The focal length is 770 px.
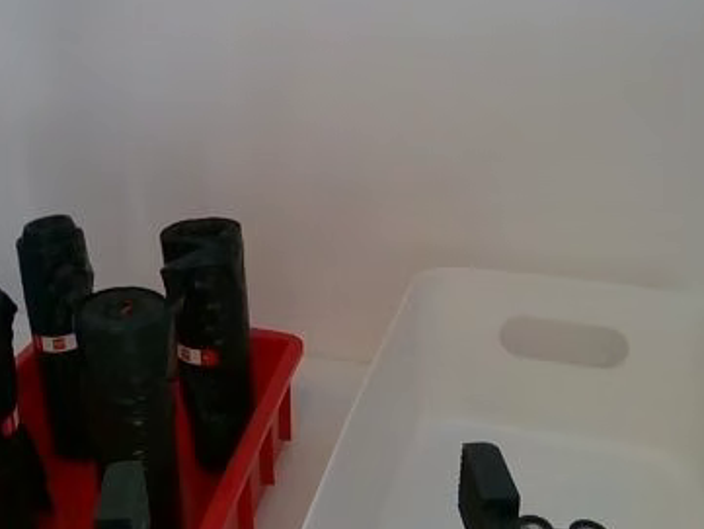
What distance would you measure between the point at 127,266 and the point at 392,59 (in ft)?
0.919

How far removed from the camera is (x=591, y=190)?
0.526 m

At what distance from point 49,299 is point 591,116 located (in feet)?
1.174

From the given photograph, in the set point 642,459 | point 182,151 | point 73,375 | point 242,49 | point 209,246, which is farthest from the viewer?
point 182,151

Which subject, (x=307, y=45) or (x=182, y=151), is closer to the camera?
(x=307, y=45)

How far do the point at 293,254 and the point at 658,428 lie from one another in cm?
27.7

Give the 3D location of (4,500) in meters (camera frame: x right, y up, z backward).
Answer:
(-0.180, -0.122, -0.387)

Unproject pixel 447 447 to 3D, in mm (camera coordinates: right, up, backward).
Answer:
(61, -118, -508)

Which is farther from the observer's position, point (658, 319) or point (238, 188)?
point (238, 188)

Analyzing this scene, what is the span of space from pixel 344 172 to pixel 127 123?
6.82 inches

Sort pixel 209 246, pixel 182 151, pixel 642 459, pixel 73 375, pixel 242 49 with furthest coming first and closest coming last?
pixel 182 151 > pixel 242 49 > pixel 642 459 > pixel 73 375 > pixel 209 246

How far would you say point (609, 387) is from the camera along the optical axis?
1.662 feet

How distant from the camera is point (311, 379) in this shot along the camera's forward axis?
1.950 ft

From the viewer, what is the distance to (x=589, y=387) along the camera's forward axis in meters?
0.510

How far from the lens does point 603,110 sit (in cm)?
50.2

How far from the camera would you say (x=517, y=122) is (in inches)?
20.40

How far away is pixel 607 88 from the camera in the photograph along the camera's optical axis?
19.57 inches

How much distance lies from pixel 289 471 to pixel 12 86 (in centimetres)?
36.9

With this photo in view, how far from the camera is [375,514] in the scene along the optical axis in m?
0.428

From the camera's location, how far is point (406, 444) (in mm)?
500

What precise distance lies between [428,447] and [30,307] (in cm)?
26.5

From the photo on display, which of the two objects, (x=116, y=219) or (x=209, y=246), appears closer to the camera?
(x=209, y=246)

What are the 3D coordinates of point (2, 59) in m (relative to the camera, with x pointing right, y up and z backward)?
(-0.275, 0.162, -0.578)
